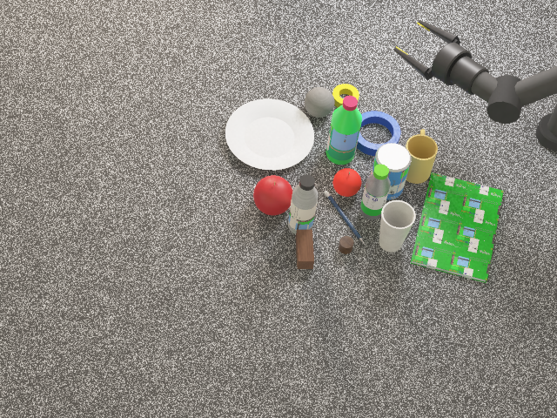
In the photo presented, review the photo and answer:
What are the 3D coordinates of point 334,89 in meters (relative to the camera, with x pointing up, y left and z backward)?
(0.268, -0.126, -2.508)

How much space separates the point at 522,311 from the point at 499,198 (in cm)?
26.7

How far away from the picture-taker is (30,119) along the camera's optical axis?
7.962ft

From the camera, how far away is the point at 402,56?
2351 millimetres

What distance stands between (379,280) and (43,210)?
705mm

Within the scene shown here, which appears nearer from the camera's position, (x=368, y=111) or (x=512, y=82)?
(x=512, y=82)

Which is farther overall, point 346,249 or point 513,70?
point 513,70

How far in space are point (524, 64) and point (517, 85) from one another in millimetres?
433

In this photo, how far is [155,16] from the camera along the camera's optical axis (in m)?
2.62

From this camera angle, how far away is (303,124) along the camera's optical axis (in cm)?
245.5

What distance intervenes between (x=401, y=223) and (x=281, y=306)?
305mm

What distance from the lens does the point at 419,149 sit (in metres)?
2.41

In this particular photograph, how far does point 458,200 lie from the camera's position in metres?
2.37

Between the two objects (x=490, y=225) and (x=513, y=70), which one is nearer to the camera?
(x=490, y=225)

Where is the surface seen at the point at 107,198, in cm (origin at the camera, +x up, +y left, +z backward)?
(2.1, 35.6, -232.8)

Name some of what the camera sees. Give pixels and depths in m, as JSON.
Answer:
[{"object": "cylinder", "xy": [345, 245], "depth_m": 2.278}, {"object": "bottle", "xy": [303, 205], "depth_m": 2.218}]

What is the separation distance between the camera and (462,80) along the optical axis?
2.26m

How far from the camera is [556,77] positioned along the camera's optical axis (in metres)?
2.19
